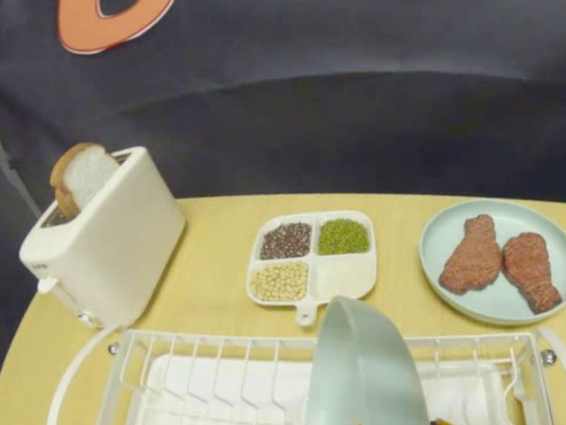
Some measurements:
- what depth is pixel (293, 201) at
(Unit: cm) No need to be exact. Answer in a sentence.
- Pixel (293, 201) sits 62cm from the camera.
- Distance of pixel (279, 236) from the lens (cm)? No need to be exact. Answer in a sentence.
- The distance between the lens and pixel (279, 236) is 54cm.
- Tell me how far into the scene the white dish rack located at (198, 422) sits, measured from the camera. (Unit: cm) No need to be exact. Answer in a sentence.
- The distance from the camera to the white dish rack located at (198, 422) is 32cm.
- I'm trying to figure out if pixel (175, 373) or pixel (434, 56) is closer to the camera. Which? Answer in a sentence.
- In this photo, of pixel (175, 373) and pixel (434, 56), the one closer to the camera is pixel (175, 373).
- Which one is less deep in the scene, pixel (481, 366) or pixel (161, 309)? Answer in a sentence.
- Out of pixel (481, 366) and pixel (161, 309), closest to the camera is pixel (481, 366).
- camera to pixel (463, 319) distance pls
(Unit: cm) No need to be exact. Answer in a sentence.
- Pixel (463, 319) sits 36cm from the camera.
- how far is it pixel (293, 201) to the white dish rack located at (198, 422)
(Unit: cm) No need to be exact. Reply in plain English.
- Straight-line distance, pixel (293, 201) to the white dish rack located at (198, 422): 41cm.
